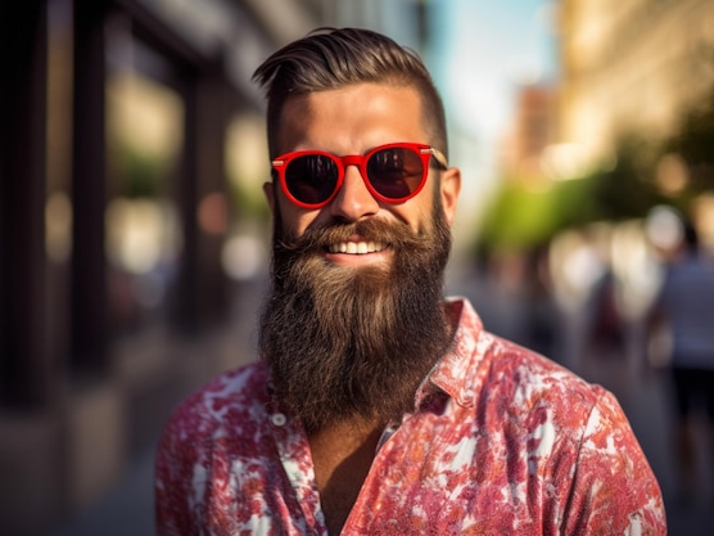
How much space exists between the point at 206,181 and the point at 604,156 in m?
24.7

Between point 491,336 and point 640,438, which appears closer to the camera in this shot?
point 491,336

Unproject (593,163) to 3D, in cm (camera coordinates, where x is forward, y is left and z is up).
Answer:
(3471, -972, 427)

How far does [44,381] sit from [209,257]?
215 inches

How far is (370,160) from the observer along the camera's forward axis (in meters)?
1.78

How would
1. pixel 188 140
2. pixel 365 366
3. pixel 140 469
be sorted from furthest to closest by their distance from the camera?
pixel 188 140
pixel 140 469
pixel 365 366

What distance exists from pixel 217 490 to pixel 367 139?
2.60ft

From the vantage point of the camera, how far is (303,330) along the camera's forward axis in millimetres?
1868

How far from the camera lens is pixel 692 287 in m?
6.14

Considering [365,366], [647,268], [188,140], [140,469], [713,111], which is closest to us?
[365,366]

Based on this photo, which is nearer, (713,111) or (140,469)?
(140,469)

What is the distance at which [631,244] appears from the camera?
1847 inches

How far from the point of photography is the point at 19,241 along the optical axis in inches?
217

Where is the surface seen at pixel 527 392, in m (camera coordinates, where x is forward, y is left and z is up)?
(1.65, -0.33, -0.24)

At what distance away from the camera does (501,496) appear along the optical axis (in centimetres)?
156

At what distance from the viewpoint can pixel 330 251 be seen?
1.83m

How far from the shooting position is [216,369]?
10.8 metres

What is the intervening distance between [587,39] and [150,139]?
174ft

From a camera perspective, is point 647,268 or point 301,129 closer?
point 301,129

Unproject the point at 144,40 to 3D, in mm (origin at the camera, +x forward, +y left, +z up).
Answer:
(8396, 2093, 2239)

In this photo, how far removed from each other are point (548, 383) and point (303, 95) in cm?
77

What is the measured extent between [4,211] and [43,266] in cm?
44

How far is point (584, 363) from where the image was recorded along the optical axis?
1005 cm
